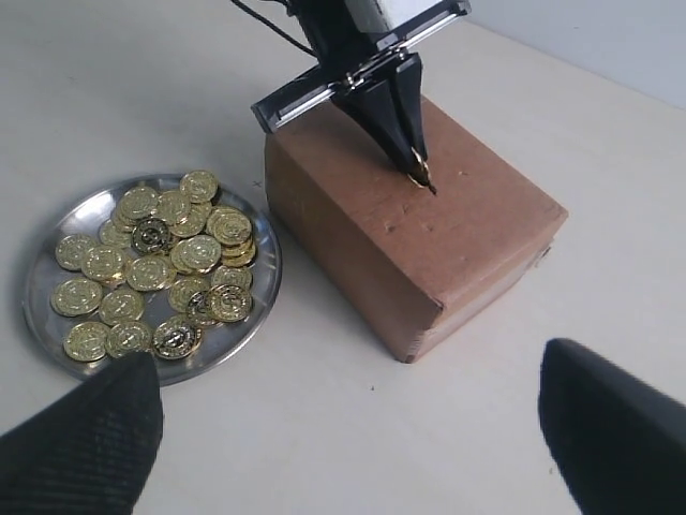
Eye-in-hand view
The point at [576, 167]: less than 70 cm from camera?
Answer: yes
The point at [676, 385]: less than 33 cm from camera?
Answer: no
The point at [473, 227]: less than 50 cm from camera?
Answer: yes
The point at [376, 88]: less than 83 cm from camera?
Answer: yes
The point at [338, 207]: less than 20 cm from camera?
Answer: no
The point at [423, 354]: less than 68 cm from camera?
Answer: yes
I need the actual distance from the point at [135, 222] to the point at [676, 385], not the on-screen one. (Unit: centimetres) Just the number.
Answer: 47.0
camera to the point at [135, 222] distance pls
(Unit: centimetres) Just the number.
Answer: 46.8
